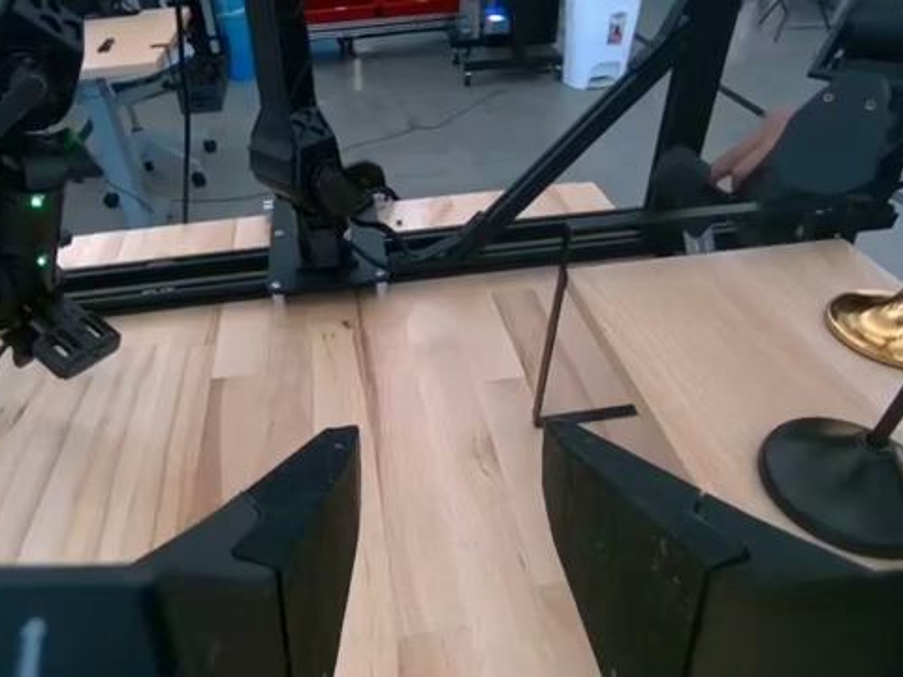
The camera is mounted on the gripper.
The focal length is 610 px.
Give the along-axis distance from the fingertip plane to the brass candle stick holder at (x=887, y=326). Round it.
approx. 0.21 m
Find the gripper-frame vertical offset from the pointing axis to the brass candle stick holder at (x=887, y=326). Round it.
down by 0.05 m
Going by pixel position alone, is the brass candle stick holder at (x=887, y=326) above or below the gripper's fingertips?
above
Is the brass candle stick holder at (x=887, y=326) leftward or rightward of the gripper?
right
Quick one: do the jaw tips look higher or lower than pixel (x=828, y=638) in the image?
higher
